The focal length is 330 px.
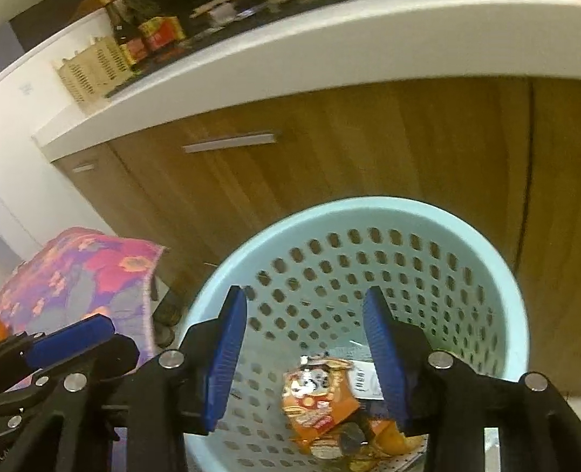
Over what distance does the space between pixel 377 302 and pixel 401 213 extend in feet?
0.602

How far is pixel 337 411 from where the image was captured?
292 millimetres

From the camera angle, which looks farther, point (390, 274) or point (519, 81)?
point (390, 274)

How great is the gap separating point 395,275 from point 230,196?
24.6cm

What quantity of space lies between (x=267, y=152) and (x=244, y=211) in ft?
0.453

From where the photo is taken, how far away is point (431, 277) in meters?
0.301

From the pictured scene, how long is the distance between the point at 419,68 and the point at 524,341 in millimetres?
188

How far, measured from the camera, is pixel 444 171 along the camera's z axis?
0.263 metres

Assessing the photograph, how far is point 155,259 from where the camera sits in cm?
36.4

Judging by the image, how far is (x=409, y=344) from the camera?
0.278 ft

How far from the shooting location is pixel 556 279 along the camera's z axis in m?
0.282

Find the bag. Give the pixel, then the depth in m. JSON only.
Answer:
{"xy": [317, 397], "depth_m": 0.320}

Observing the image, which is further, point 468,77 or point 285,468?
point 285,468

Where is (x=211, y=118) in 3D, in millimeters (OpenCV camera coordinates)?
(-88, -127, 342)

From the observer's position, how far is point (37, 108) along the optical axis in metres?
0.656

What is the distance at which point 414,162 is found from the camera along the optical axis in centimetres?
27.2

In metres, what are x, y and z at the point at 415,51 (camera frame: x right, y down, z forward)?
(0.080, -0.118, 0.180)

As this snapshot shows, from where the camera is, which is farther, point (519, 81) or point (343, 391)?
point (343, 391)
